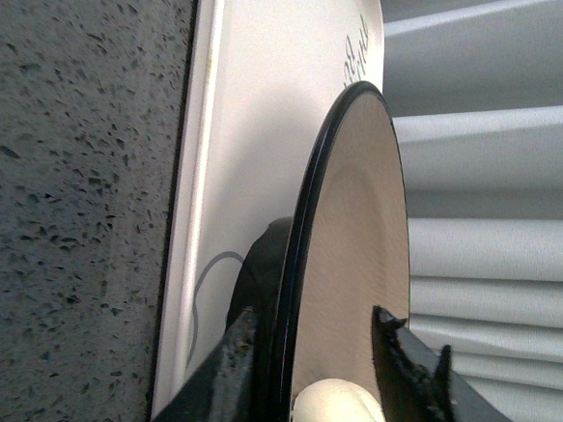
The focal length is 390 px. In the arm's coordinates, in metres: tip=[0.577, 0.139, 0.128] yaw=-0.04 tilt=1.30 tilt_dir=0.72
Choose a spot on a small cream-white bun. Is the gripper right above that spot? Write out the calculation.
Small cream-white bun: at (338, 418)
Going straight down, the gripper lands at: (189, 315)
Error right in the image ≈ 0.030 m
Error up in the image ≈ -0.031 m
Image right, in the arm's axes = (cos(yaw), sin(yaw)) = (cos(-0.04), sin(-0.04)) = (0.999, -0.040)
Image up, in the arm's axes = (-sin(yaw), cos(yaw)) = (0.040, 0.999)
Move = error right × image right + error up × image up = 0.030 × (0.999, -0.040) + (-0.031) × (0.040, 0.999) = (0.029, -0.032) m
New position = tip + move = (0.577, 0.139) + (0.029, -0.032) = (0.606, 0.107) m
Length of the move = √(0.029² + (-0.032)²) = 0.043 m
Lined up (within 0.02 m)? 0.043 ≥ 0.02, so no
